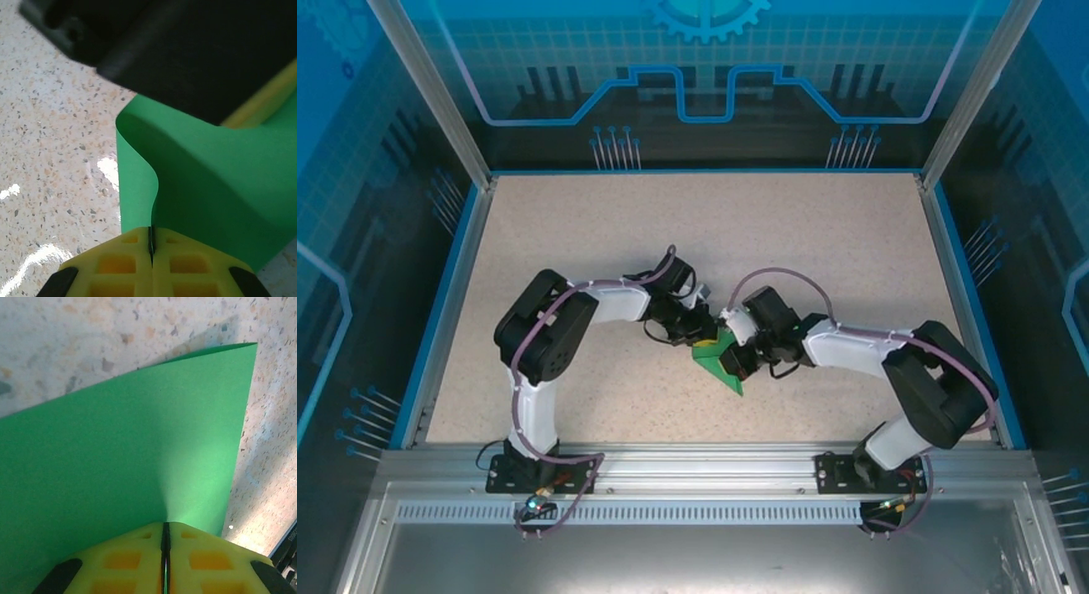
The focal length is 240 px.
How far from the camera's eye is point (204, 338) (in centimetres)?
6.9

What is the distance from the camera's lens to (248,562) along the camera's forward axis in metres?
0.06

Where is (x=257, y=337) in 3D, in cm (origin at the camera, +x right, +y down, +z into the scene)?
(4.0, -4.0, 8.7)

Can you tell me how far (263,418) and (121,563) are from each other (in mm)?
98

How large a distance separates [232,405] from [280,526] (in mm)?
260

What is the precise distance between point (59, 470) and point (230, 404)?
0.06 m

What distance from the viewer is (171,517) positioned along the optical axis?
0.304 ft

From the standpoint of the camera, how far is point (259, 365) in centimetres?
9.6

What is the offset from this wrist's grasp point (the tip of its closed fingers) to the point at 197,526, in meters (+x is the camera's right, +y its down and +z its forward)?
(0.016, 0.004, 0.019)

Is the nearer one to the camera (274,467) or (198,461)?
(198,461)

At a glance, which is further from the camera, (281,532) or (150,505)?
(281,532)

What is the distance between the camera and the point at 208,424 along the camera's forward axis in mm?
83

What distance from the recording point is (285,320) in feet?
0.31

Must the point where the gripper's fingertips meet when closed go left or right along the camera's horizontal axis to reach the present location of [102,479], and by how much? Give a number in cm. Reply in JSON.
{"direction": "left", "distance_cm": 1.8}

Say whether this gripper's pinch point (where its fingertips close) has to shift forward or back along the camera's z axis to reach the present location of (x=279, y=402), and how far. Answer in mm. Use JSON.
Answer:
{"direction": "forward", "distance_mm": 34}

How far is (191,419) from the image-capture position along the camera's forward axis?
0.08 m

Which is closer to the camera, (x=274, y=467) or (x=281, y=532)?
(x=274, y=467)

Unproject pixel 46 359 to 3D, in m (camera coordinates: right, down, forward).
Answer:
(-0.018, -0.015, 0.044)

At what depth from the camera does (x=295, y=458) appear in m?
0.20

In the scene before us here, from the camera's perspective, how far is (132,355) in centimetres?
5.5

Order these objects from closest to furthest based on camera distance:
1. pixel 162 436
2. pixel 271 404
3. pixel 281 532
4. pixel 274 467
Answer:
1. pixel 162 436
2. pixel 271 404
3. pixel 274 467
4. pixel 281 532

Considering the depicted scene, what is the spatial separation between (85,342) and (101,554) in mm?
53

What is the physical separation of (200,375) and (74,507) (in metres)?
0.05

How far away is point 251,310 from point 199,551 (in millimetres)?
79

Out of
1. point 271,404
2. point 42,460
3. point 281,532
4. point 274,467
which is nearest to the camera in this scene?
point 42,460

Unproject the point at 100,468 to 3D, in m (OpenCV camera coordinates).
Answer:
(-0.012, 0.006, 0.061)

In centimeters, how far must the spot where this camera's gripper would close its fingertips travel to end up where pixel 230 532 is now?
8.3
